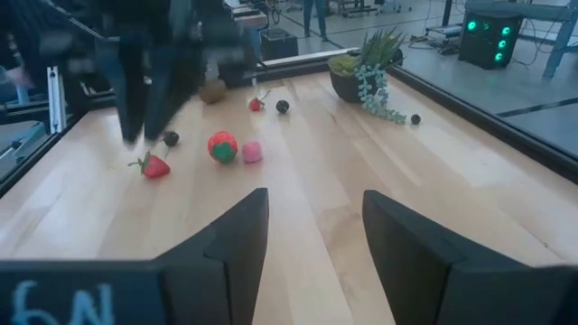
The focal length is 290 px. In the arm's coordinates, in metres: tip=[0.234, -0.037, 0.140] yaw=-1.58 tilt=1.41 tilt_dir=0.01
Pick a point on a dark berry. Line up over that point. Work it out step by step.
Dark berry: pixel (282, 105)
Spot straight below the gripper: below the image
Gap right in the image ≈ -0.033 m
Gap up in the image ≈ 0.435 m
Image right, in the arm's axes = (cos(yaw), sin(yaw)) = (cos(-1.58), sin(-1.58)) = (-0.009, -1.000)
Image up, in the arm's axes = (-sin(yaw), cos(yaw)) = (1.000, -0.009)
Move = gap right × image right + gap up × image up = -0.033 × (-0.009, -1.000) + 0.435 × (1.000, -0.009) = (0.435, 0.029) m
Target = tip + move = (0.234, -0.037) + (0.435, 0.029) = (0.669, -0.008) m
Distance to move = √(0.435² + 0.029²) = 0.436 m
Lined up to begin with (within 0.02 m)? 0.436 ≥ 0.02, so no
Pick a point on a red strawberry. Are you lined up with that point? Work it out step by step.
Red strawberry: pixel (155, 168)
Spot straight below the gripper: below the image
Gap right in the image ≈ -0.207 m
Gap up in the image ≈ 0.260 m
Image right, in the arm's axes = (cos(yaw), sin(yaw)) = (cos(-1.58), sin(-1.58)) = (-0.009, -1.000)
Image up, in the arm's axes = (-sin(yaw), cos(yaw)) = (1.000, -0.009)
Move = gap right × image right + gap up × image up = -0.207 × (-0.009, -1.000) + 0.260 × (1.000, -0.009) = (0.262, 0.205) m
Target = tip + move = (0.234, -0.037) + (0.262, 0.205) = (0.496, 0.168) m
Distance to move = √(0.262² + 0.205²) = 0.333 m
Lined up (within 0.02 m)? 0.333 ≥ 0.02, so no
